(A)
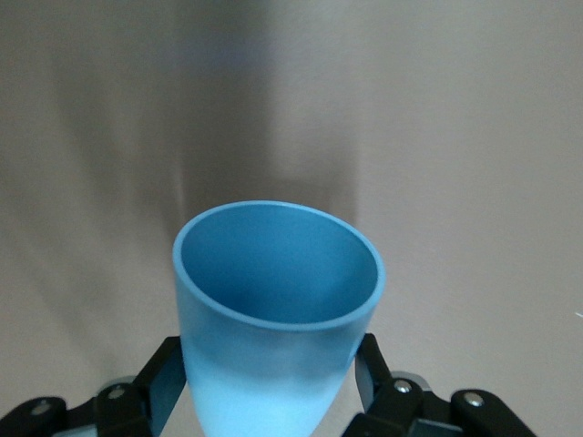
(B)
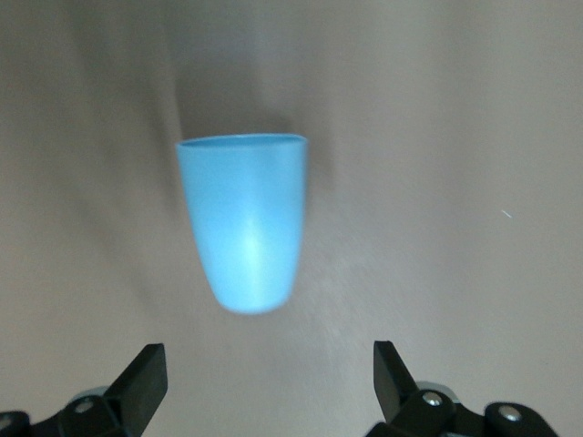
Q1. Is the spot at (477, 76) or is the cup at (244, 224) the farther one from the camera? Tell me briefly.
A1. The spot at (477, 76), by depth.

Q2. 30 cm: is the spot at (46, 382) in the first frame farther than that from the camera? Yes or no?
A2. no

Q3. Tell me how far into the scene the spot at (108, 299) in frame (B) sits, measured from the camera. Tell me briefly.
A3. Depth: 27.3 cm.

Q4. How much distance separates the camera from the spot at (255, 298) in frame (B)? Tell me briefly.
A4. I'd say 21.2 cm.

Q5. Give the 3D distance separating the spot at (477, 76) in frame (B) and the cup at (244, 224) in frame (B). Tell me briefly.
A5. It comes to 19.4 cm.

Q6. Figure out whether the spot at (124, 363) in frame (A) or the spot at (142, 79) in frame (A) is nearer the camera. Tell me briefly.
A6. the spot at (142, 79) in frame (A)

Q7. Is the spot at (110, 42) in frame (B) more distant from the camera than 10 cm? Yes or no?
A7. yes

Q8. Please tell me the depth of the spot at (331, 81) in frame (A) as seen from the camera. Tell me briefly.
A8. The depth is 17.7 cm.

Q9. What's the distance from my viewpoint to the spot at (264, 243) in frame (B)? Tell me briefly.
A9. Roughly 19.4 cm.

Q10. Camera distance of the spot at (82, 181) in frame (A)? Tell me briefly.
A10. Somewhere near 18.0 cm.

